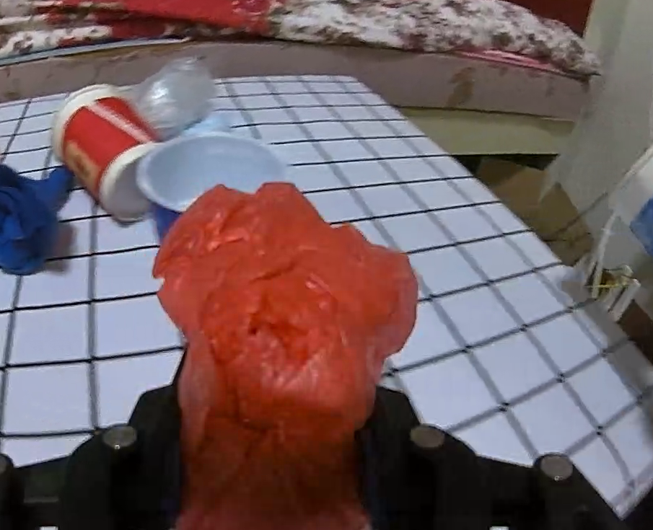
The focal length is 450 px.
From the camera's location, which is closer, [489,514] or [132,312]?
[489,514]

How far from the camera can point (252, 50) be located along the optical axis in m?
0.523

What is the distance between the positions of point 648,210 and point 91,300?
0.945ft

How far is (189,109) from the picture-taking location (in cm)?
30.9

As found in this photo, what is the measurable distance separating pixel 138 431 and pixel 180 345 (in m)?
0.128

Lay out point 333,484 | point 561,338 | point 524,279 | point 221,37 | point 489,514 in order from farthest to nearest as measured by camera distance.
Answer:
point 221,37
point 524,279
point 561,338
point 333,484
point 489,514

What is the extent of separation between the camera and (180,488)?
7.2 centimetres

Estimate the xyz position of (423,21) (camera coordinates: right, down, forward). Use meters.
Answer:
(0.167, -0.388, 0.625)

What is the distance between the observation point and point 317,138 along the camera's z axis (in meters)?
0.381

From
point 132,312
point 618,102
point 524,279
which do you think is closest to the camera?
point 132,312

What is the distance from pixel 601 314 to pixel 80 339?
12.32 inches

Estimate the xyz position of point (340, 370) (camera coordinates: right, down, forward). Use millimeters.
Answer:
(3, 20, 84)

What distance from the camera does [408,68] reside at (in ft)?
2.109

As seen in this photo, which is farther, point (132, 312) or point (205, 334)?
point (132, 312)

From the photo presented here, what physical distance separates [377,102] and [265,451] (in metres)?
0.459

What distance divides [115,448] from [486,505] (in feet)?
0.214

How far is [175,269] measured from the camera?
0.340ft

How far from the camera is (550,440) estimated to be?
0.185 meters

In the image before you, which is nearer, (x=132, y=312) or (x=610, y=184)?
(x=132, y=312)

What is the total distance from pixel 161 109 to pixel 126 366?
0.200 meters

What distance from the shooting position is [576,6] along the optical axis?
813mm

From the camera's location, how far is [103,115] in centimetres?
24.0

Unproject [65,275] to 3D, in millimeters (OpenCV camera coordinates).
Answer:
(-146, 8, 218)
